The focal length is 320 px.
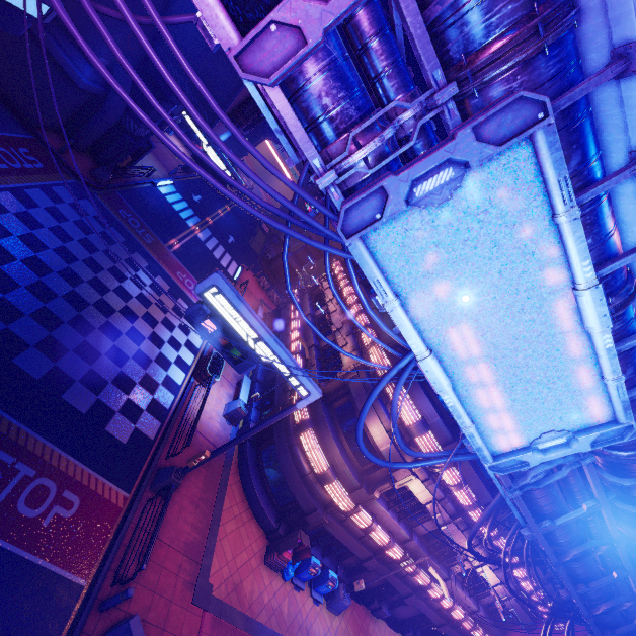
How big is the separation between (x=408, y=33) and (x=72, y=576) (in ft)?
46.5

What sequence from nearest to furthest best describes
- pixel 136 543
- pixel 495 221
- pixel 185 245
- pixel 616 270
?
pixel 495 221 < pixel 616 270 < pixel 136 543 < pixel 185 245

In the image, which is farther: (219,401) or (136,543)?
(219,401)

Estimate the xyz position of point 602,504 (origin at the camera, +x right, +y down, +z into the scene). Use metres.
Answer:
(8.74, 5.76, 9.90)

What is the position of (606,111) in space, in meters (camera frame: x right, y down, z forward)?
(4.67, -3.34, 5.24)

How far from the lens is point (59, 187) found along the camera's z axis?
16.9 m

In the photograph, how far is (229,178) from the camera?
234 inches

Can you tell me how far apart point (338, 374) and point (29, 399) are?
1208 cm

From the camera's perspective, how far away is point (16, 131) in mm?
16505

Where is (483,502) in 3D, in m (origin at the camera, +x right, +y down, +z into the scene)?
(8.31, 9.29, 16.18)

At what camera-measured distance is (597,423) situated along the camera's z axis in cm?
689

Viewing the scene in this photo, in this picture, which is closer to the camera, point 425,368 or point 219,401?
point 425,368

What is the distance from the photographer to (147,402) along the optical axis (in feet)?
46.4

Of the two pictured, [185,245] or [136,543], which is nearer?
[136,543]

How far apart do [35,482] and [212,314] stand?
680 centimetres

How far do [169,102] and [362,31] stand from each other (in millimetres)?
21580

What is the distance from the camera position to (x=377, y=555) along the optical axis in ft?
57.4

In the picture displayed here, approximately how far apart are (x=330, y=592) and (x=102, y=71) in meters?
22.2

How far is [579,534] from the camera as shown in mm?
11313

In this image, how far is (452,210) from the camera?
489cm

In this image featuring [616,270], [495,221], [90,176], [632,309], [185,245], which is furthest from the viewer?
[185,245]

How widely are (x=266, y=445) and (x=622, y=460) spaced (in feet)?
47.1

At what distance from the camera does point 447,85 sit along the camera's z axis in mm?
4915
